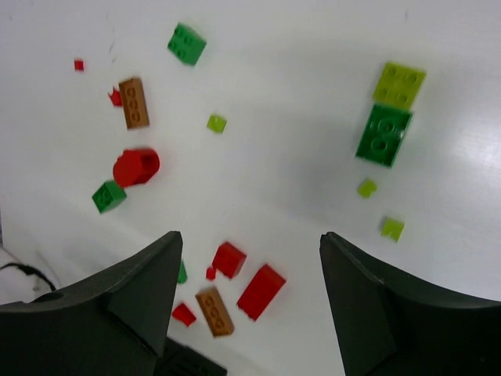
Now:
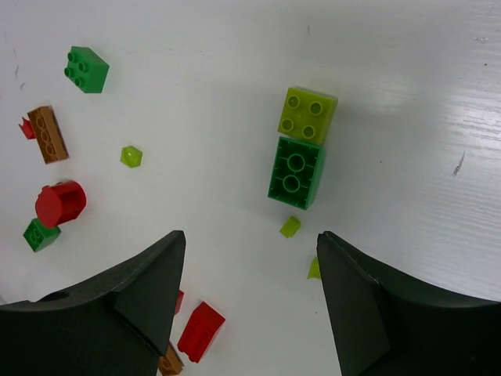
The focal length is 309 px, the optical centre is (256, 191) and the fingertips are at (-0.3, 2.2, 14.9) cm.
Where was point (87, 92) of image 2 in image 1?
[185, 63]
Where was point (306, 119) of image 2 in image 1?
[401, 87]
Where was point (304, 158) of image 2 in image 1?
[394, 122]
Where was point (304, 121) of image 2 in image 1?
[399, 90]
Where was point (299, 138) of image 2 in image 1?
[393, 104]
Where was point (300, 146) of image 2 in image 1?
[392, 111]
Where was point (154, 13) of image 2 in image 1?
out of view
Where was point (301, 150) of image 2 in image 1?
[393, 115]
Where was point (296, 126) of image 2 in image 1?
[391, 94]
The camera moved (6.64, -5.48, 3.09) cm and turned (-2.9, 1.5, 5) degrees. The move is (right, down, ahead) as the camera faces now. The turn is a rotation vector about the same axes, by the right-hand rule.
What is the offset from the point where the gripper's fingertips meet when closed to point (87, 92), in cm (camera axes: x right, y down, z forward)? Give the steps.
Match in image 1: (185, 63)
Lens distortion: small
Corrected for the turn = (185, 63) rotated by (2.9, -1.5, -5) degrees = (163, 51)
Parallax in x = 163 − 87 = 76 px
Pixels from centre = 163 − 256 = -93 px
Depth = (focal length × move right − pixels from centre × move ahead) ÷ parallax = (309 × 6.64 − (-93) × 3.09) ÷ 76 = (2051.76 − (-287.37)) ÷ 76 = 2339.13 ÷ 76 = 30.8 cm
Right of the camera ≈ -17.1 cm
Down from the camera ≈ -10.0 cm
Offset = (right, down, depth) − fingertips = (-17.1, -10.0, 30.8) − (-0.3, 2.2, 14.9) = (-16.8, -12.2, 15.9) cm
Would closing now pinch that exact spot? no
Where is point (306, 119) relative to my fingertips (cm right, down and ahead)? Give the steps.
Match in image 1: (401, 87)
Lens distortion: small
Corrected for the turn = (401, 87) rotated by (2.9, -1.5, -5) degrees = (384, 59)
Parallax in x = 384 − 306 = 78 px
Pixels from centre = 384 − 256 = 128 px
Depth = (focal length × move right − pixels from centre × move ahead) ÷ parallax = (309 × 6.64 − 128 × 3.09) ÷ 78 = (2051.76 − 395.52) ÷ 78 = 1656.24 ÷ 78 = 21.2 cm
Right of the camera = (x − centre x) × depth ÷ focal length = (306 − 256) × 21.2 ÷ 309 = 3.4 cm
Down from the camera = (y − centre y) × depth ÷ focal length = (119 − 191) × 21.2 ÷ 309 = -4.9 cm
Offset = (right, down, depth) − fingertips = (3.4, -4.9, 21.2) − (-0.3, 2.2, 14.9) = (3.7, -7.1, 6.3) cm
Would closing now pinch that exact spot? no
